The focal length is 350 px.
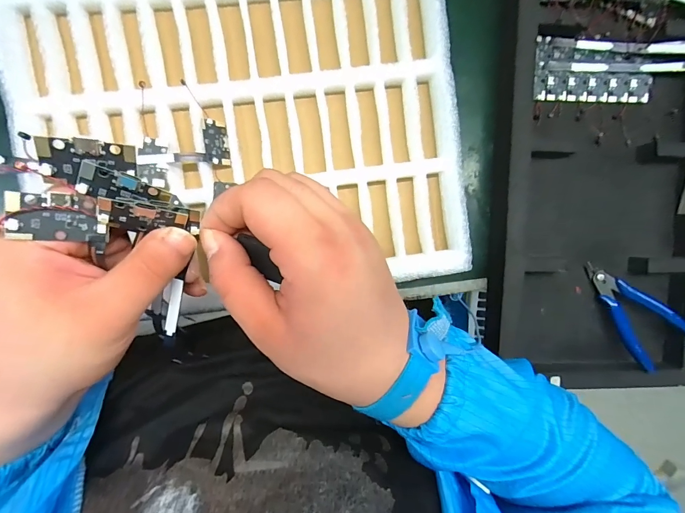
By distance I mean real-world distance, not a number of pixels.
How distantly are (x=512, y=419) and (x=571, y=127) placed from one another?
0.300 meters

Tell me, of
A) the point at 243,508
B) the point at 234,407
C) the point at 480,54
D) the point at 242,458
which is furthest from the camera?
the point at 480,54

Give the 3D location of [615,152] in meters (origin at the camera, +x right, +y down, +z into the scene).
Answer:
(0.279, -0.106, 0.354)

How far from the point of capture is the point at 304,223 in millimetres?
149

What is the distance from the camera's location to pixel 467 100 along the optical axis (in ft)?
1.254

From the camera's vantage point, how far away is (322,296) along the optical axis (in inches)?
5.84

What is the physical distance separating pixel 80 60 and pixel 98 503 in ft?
0.983

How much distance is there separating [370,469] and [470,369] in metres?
0.085

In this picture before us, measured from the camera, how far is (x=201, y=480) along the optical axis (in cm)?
20.5

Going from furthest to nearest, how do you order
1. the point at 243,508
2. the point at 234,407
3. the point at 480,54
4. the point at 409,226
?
the point at 480,54 > the point at 409,226 > the point at 234,407 > the point at 243,508

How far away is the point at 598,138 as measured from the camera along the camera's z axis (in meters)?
0.349

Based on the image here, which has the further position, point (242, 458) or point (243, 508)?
point (242, 458)

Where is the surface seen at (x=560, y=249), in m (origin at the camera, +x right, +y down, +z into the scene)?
(0.221, -0.007, 0.352)

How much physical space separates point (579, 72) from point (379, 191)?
23.9 centimetres

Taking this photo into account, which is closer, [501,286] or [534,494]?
[534,494]

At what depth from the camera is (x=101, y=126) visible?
0.273 meters

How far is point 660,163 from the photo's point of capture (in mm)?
350

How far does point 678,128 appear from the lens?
0.346m

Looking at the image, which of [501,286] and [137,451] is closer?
[137,451]

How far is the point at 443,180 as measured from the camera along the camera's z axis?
29.2 cm

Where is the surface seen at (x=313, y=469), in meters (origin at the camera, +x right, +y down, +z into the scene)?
(-0.018, 0.131, 0.213)

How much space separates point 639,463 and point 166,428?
341mm

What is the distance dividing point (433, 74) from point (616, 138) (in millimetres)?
218
